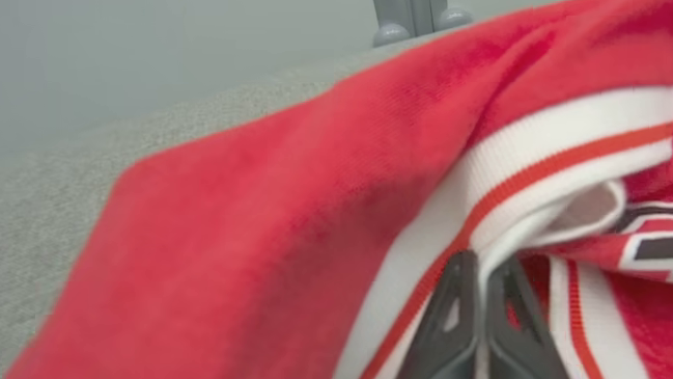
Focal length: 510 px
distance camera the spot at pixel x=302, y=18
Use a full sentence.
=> The estimated depth of the spot at pixel x=302, y=18 from the camera is 52 cm.
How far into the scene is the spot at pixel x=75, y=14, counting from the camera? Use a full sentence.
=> The spot at pixel x=75, y=14 is at a depth of 49 cm.
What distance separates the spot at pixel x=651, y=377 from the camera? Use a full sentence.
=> The z-distance from the camera to the spot at pixel x=651, y=377 is 8 cm.
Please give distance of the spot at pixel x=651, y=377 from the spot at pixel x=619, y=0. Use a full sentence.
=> From the spot at pixel x=651, y=377 to the spot at pixel x=619, y=0 it is 8 cm.
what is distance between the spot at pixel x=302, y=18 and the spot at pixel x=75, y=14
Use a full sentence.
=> The vector from the spot at pixel x=302, y=18 to the spot at pixel x=75, y=14 has a length of 18 cm.
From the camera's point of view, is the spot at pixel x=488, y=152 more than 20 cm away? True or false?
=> False
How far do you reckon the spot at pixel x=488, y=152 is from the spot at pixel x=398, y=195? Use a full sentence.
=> The estimated distance from the spot at pixel x=398, y=195 to the spot at pixel x=488, y=152 is 2 cm.
